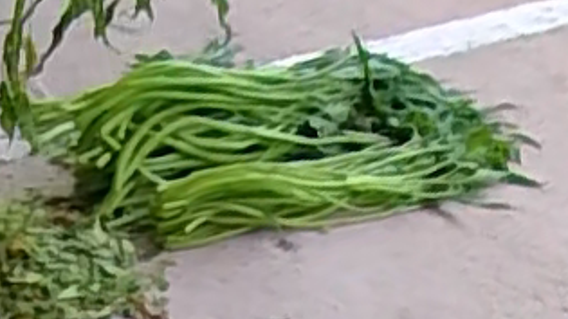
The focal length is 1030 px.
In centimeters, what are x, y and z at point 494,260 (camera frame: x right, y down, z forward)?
(23.1, 11.0, 113.2)

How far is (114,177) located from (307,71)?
0.311 m

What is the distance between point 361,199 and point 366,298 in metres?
0.181

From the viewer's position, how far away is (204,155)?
1279 mm

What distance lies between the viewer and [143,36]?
1.644m

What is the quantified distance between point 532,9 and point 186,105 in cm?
81.6

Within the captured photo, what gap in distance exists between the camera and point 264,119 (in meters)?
1.287

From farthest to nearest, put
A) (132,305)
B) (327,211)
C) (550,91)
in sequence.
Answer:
(550,91), (327,211), (132,305)

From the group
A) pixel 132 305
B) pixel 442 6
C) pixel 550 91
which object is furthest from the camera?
pixel 442 6

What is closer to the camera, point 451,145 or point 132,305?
point 132,305

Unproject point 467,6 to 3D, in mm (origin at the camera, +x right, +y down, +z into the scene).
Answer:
(349, -291, 1958)

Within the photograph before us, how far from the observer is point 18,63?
108.3 cm

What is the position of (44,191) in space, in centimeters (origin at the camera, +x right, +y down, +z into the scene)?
(-30.1, 4.1, 130.0)

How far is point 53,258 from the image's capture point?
110.7 centimetres

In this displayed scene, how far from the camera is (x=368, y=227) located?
3.925 ft

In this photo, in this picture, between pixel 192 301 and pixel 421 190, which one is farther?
pixel 421 190

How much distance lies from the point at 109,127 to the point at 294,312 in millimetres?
334

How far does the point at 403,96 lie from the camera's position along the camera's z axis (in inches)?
54.73

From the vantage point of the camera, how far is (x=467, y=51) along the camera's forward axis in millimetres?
1690

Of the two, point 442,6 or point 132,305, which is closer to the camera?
point 132,305

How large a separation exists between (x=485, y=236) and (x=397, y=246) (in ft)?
0.343

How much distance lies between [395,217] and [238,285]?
219 mm

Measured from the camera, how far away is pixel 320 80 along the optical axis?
1353 mm
